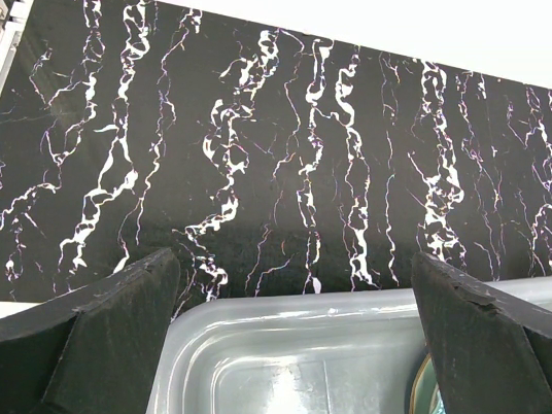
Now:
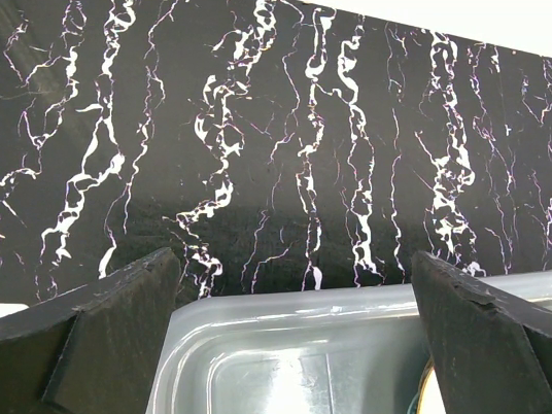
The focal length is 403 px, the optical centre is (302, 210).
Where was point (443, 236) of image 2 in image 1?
[435, 250]
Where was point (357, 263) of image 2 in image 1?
[354, 274]
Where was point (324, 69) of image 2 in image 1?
[323, 94]
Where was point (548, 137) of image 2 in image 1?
[532, 158]
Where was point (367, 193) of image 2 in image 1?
[363, 209]
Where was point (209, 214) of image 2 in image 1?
[216, 227]
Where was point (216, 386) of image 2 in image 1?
[220, 391]
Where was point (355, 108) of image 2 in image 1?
[352, 130]
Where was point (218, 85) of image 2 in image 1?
[225, 109]
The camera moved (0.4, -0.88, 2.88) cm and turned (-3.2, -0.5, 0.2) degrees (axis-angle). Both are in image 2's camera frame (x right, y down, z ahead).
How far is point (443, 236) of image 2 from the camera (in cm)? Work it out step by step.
Same point in image 1: (435, 250)
Lens distortion: small
Corrected for the turn = (435, 250) rotated by (3.2, 0.5, -0.2) degrees = (438, 227)
Parallax in y = 227 - 236 = -9 px, too small to triangulate
Depth by eye ≈ 44.9 cm
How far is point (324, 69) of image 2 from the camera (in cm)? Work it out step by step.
Same point in image 1: (323, 94)
Lens distortion: small
Corrected for the turn = (323, 94) rotated by (3.2, 0.5, -0.2) degrees = (326, 69)
Parallax in x = 326 - 324 = 2 px, too small to triangulate
Depth by eye ≈ 47.4 cm
